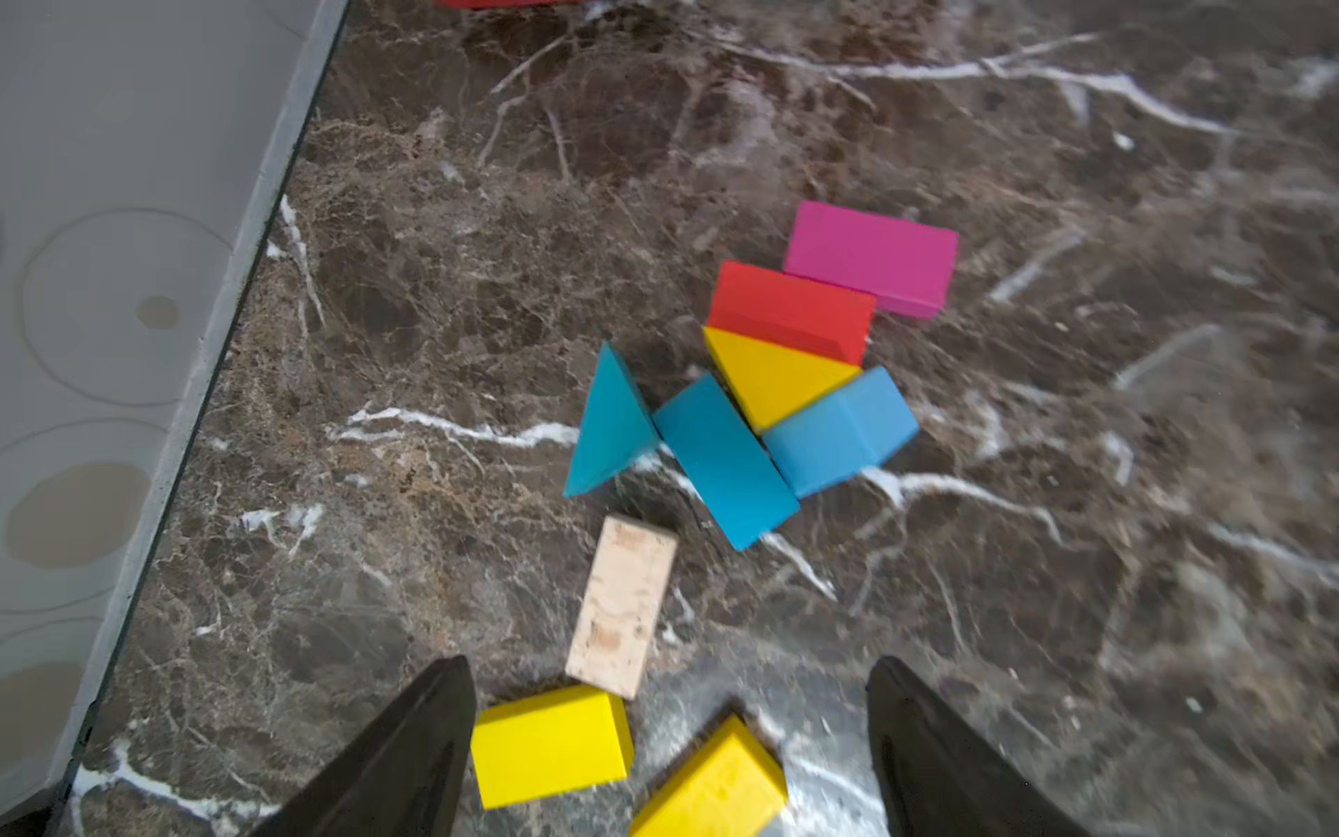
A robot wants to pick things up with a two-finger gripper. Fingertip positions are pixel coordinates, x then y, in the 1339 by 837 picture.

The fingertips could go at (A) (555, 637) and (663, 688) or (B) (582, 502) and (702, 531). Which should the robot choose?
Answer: A

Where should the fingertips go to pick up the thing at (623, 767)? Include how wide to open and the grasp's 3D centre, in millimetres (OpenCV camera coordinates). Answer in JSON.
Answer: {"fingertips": [[550, 647], [670, 686]], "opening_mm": 52, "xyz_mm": [-22, 95, 191]}

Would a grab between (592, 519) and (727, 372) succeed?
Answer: No

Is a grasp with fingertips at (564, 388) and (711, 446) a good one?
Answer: Yes

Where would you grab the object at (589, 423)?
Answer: [[575, 414], [690, 448]]

